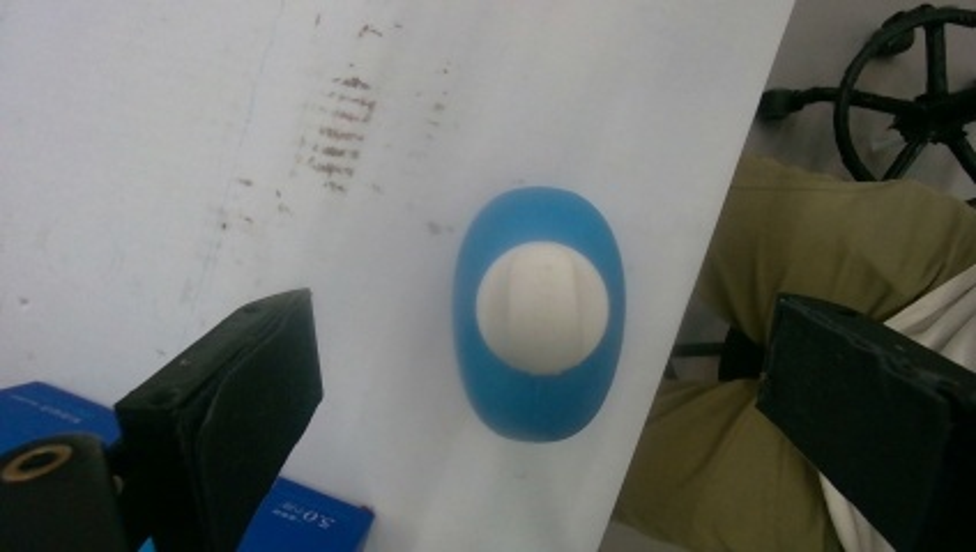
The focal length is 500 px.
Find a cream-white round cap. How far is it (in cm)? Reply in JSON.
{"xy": [542, 309], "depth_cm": 11.7}
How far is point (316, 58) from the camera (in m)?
0.32
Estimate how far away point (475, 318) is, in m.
0.13
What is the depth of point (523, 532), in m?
0.31
